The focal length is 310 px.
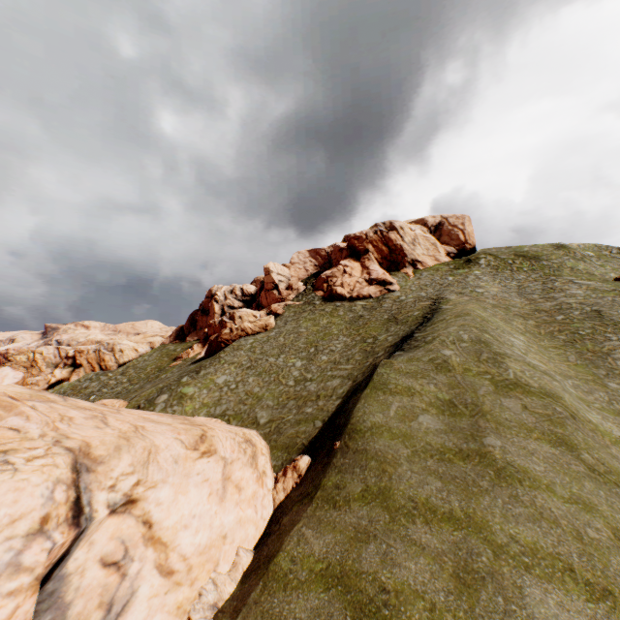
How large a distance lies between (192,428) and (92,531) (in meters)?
5.28

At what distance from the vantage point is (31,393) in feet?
39.9

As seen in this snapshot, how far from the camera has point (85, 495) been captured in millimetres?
8477

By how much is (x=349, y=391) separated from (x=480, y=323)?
1201 cm

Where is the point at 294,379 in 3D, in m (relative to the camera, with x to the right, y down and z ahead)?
(-1.57, 7.23, 32.34)

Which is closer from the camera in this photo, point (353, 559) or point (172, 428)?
point (353, 559)

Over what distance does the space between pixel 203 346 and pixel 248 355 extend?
19489 mm

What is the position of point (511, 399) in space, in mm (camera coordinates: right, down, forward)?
(10445, 4634, 16031)

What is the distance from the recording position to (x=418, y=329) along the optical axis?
28.8 metres

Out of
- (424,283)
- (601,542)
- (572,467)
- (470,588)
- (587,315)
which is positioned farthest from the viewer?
(424,283)

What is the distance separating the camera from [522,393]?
53.7 ft

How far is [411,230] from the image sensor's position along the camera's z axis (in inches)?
2438

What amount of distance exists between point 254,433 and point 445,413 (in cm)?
991

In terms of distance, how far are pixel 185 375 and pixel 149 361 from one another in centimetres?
2716

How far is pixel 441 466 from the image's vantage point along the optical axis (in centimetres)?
1235

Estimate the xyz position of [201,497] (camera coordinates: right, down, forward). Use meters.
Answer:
(-4.03, 6.99, 11.55)

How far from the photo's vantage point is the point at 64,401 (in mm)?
12633

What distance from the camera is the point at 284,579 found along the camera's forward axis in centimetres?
931

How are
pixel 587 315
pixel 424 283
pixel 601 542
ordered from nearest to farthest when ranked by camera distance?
1. pixel 601 542
2. pixel 587 315
3. pixel 424 283

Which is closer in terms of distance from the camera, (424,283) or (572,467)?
(572,467)

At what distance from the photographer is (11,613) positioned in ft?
20.1

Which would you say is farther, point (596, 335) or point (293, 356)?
point (293, 356)

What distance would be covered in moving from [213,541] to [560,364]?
2460 cm
